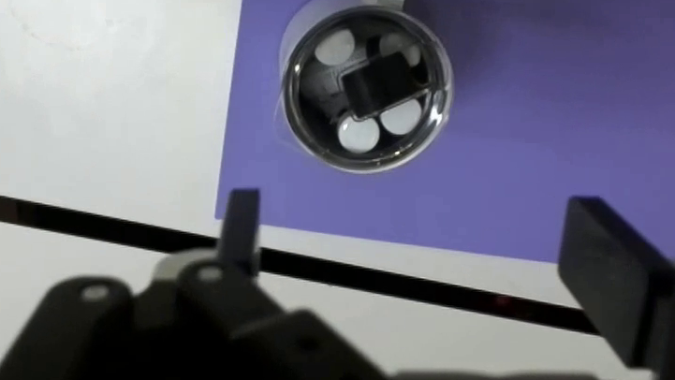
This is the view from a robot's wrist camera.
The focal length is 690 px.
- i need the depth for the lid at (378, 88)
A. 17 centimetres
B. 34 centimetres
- B
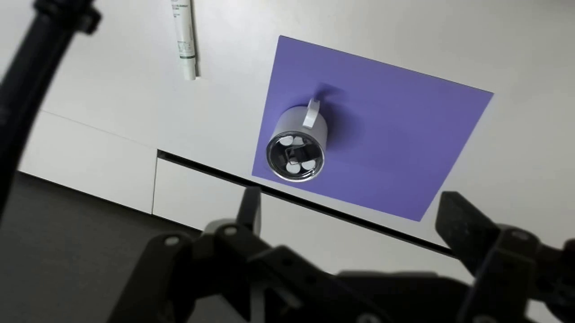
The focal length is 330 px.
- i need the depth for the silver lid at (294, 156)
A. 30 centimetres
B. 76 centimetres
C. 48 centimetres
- C
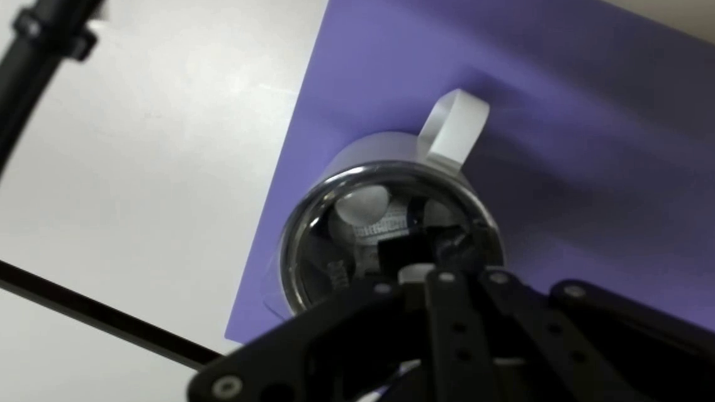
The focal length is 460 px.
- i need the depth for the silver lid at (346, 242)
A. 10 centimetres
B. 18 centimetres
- B
